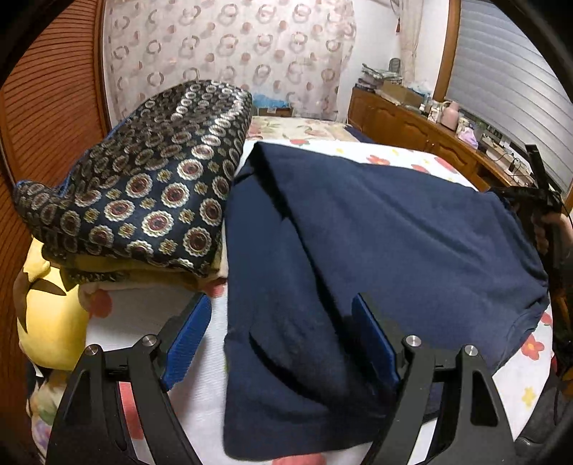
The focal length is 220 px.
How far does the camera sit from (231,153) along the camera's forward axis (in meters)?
0.16

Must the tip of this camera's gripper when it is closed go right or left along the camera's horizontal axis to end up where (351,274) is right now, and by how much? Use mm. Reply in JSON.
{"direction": "right", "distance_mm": 48}

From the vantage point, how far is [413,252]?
0.17 m

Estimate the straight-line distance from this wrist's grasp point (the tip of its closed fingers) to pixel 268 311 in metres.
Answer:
0.01

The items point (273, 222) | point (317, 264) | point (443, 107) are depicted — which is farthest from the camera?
point (443, 107)

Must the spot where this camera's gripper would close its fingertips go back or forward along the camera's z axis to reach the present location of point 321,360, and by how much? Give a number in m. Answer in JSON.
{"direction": "back", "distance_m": 0.025}

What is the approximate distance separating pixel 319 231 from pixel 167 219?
0.11 m

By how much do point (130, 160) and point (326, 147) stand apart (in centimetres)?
29.5

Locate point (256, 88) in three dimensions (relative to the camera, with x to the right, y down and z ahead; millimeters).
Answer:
(-218, -1360, 1630)

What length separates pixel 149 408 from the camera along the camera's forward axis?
1.59 inches

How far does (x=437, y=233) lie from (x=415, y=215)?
0.03 m

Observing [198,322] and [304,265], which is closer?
[198,322]

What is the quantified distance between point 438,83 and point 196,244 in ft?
7.44

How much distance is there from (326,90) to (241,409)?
2.29 m

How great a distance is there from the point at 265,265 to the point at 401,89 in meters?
1.95

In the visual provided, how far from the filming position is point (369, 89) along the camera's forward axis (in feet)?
5.31

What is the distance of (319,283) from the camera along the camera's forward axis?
0.469 ft

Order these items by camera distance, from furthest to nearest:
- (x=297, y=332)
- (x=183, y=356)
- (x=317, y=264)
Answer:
(x=317, y=264) → (x=297, y=332) → (x=183, y=356)

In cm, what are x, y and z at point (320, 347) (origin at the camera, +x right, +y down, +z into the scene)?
(2.2, 5.9, 11.1)

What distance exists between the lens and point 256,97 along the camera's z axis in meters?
1.69

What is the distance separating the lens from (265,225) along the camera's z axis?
0.598 feet

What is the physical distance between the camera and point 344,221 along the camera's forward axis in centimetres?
17.4

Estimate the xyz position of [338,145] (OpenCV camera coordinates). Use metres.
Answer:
(0.101, -0.166, 0.353)

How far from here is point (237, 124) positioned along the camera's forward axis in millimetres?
189

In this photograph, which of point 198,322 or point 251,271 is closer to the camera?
point 198,322

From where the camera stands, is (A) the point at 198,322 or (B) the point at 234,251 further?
(B) the point at 234,251

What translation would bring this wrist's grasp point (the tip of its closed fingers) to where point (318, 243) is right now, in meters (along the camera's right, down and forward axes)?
(0.027, -0.033, 0.029)
